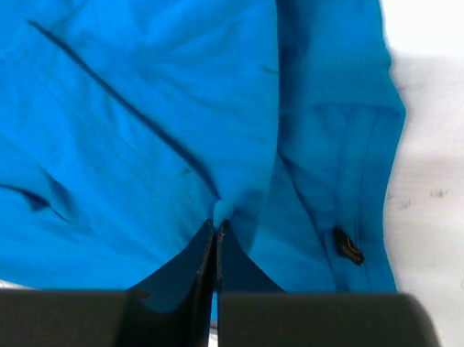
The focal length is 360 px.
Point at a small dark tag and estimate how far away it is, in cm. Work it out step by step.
Pixel: (348, 245)
Edges: (333, 232), (359, 265)
Apparent span = √((359 - 333)² + (265 - 232)²) = 42 px
Real span ≈ 2.1 cm
Depth = focal length × real span / apparent span = 360 × 2.1 / 42 = 18.0 cm
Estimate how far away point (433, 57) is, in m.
0.135
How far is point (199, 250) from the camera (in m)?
0.108
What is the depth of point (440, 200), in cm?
16.1
